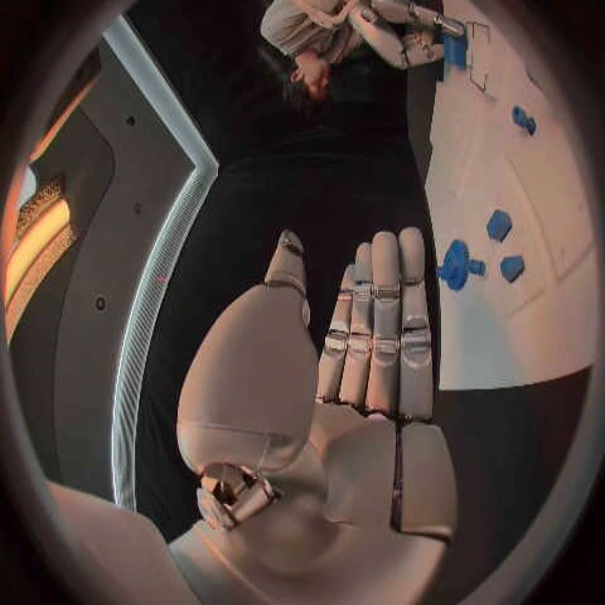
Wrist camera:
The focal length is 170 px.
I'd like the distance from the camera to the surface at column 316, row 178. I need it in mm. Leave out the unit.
951

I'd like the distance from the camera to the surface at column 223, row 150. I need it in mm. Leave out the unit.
1459

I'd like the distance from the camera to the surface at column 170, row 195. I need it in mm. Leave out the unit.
1203

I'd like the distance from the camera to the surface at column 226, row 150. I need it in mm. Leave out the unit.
1461

